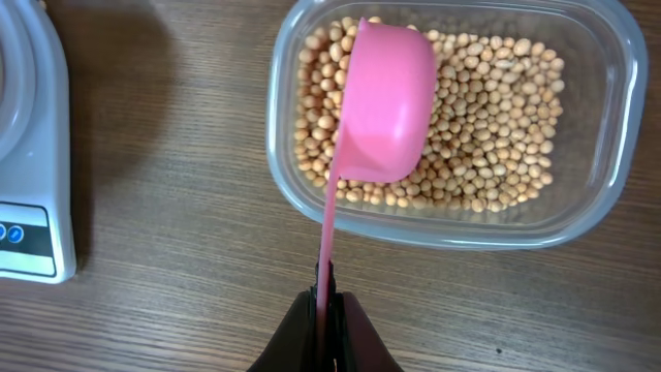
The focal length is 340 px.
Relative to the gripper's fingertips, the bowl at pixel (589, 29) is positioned 11.4 centimetres right, 7.3 centimetres up and 8.8 centimetres forward.
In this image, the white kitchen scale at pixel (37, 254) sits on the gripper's left.
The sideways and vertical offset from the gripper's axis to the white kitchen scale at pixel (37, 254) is 21.0 centimetres left and 7.4 centimetres down.
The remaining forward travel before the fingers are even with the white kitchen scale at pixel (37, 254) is 12.4 centimetres.
